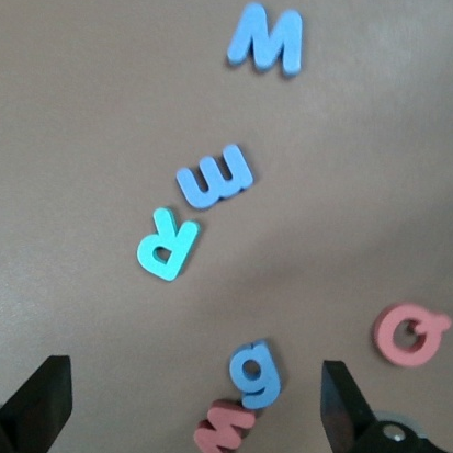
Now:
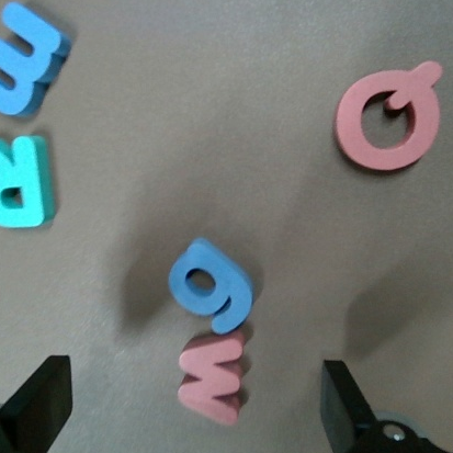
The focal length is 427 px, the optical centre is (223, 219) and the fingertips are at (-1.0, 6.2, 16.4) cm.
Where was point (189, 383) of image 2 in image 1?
[206, 429]
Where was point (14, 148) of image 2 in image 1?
[182, 226]
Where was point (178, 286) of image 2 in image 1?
[237, 365]
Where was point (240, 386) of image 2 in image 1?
[238, 446]
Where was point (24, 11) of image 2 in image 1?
[238, 152]
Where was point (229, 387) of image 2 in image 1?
[231, 444]
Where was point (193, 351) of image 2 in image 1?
[221, 410]
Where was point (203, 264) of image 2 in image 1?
[259, 360]
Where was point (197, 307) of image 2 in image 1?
[241, 384]
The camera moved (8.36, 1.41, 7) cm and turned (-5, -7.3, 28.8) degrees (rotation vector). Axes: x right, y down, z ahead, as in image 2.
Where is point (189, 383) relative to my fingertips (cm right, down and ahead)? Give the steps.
Same point in image 1: (206, 429)
Lens distortion: small
Without the rotation = (206, 429) rotated by (5, 7.3, -28.8) degrees = (350, 359)
Disparity in x = 350 - 189 = 161 px
Pixels from centre = 350 - 223 = 127 px
Depth = (focal length * move right - pixels from centre * move ahead) / disparity = (427 * 8.36 - 127 * 7) / 161 = (3569.72 - 889) / 161 = 2680.72 / 161 = 16.7 cm
Right of the camera = (x - centre x) * depth / focal length = (189 - 223) * 16.7 / 427 = -1.3 cm
Down from the camera = (y - centre y) * depth / focal length = (383 - 219) * 16.7 / 427 = 6.4 cm
Offset = (right, down, depth) - fingertips = (-1.3, 6.4, 16.7) - (-1.0, 6.2, 16.4) = (-0.3, 0.2, 0.3) cm
Would the fingertips close on that exact spot? yes
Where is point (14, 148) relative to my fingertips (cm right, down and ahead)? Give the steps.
Same point in image 1: (182, 226)
Lens distortion: small
Without the rotation = (182, 226) rotated by (5, 7.3, -28.8) degrees = (234, 196)
Disparity in x = 234 - 14 = 220 px
Pixels from centre = 234 - 223 = 11 px
Depth = (focal length * move right - pixels from centre * move ahead) / disparity = (427 * 8.36 - 11 * 7) / 220 = (3569.72 - 77) / 220 = 3492.72 / 220 = 15.9 cm
Right of the camera = (x - centre x) * depth / focal length = (14 - 223) * 15.9 / 427 = -7.8 cm
Down from the camera = (y - centre y) * depth / focal length = (148 - 219) * 15.9 / 427 = -2.6 cm
Offset = (right, down, depth) - fingertips = (-7.8, -2.6, 15.9) - (-1.0, 6.2, 16.4) = (-6.8, -8.8, -0.5) cm
Would the fingertips close on that exact spot? no
